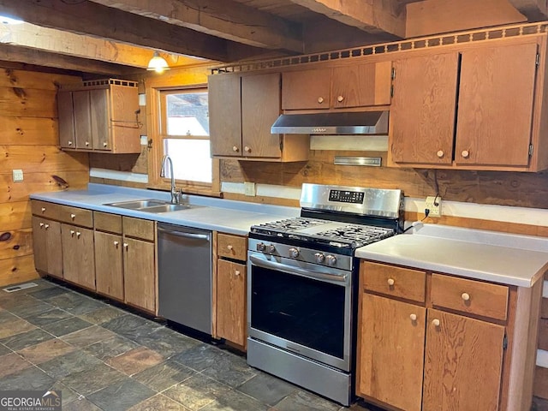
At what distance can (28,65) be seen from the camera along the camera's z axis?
4.48 meters

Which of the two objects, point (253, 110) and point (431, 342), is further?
point (253, 110)

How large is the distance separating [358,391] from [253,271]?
35.7 inches

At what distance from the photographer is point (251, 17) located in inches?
112

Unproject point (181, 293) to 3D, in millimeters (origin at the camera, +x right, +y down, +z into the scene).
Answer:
(-667, 636, 3330)

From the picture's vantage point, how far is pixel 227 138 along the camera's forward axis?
3355 mm

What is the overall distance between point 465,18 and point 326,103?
878 mm

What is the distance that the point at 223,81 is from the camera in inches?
131

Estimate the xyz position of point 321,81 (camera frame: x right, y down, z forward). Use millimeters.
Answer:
(291, -758, 2816)

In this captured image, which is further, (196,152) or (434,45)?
(196,152)

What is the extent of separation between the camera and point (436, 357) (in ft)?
7.15

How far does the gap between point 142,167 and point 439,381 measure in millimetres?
3353

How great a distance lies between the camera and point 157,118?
433 centimetres

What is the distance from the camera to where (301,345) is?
265cm

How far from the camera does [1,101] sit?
4.34m

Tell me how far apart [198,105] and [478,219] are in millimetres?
2502

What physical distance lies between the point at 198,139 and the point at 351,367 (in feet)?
7.90

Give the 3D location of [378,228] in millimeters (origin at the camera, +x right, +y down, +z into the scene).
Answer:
(643, 140, 2842)

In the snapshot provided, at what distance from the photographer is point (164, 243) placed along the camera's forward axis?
11.1ft

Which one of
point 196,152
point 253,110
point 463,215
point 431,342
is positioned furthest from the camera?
point 196,152

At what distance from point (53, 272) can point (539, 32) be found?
4333 millimetres

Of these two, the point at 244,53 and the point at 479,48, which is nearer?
the point at 479,48

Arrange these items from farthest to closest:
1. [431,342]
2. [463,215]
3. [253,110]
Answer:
[253,110] → [463,215] → [431,342]
